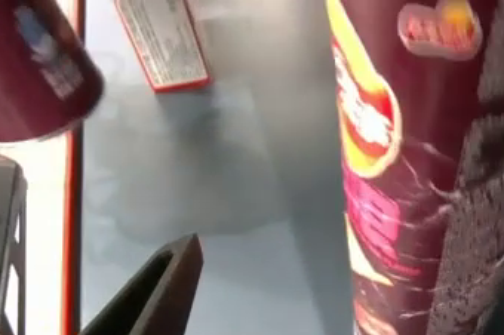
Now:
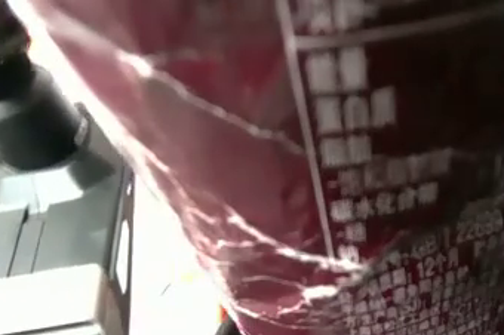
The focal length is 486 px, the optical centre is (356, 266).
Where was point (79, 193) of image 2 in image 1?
out of view
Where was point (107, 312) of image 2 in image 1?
out of view
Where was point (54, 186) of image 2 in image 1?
out of view
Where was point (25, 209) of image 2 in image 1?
out of view
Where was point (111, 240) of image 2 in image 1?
out of view
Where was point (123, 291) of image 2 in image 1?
out of view
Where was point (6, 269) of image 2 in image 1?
out of view
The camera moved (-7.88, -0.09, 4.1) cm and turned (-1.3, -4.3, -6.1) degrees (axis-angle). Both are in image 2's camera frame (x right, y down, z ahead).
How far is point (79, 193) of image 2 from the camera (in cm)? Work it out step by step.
Match in image 1: out of view, so can't triangulate
Estimated depth ≈ 43.5 cm
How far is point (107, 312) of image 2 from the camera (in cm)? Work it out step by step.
Match in image 1: out of view, so can't triangulate
Estimated depth ≈ 37.9 cm
